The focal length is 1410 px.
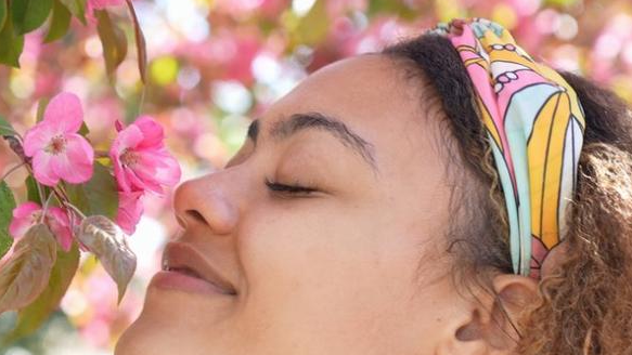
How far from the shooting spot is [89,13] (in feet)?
5.18

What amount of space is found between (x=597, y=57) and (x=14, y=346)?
24.8ft

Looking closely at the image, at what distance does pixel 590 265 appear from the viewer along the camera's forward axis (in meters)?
1.69

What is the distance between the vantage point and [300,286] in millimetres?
1622

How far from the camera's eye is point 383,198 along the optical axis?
1.68 metres

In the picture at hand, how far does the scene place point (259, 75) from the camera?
13.8 ft

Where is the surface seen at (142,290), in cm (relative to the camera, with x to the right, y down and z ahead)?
(-69, 45, 556)

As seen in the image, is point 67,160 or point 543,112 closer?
point 67,160

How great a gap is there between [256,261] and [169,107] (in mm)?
2808

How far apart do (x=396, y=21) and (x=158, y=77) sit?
95 cm

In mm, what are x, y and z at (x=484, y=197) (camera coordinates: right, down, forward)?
(204, 25, 1723)

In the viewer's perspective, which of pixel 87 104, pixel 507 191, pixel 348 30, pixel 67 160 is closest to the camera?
pixel 67 160

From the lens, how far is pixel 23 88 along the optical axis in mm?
4123

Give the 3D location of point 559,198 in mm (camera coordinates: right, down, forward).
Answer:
(296, 26, 1727)

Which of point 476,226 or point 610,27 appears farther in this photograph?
point 610,27

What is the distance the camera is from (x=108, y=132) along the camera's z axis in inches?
163

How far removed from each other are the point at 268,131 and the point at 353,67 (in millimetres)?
158

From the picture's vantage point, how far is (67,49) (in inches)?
154

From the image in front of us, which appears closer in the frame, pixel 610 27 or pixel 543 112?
pixel 543 112

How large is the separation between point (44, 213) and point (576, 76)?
0.85m

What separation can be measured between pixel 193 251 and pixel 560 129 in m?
0.48

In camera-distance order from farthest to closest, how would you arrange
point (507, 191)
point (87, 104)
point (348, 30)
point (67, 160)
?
point (87, 104)
point (348, 30)
point (507, 191)
point (67, 160)

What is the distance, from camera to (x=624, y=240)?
5.58 ft
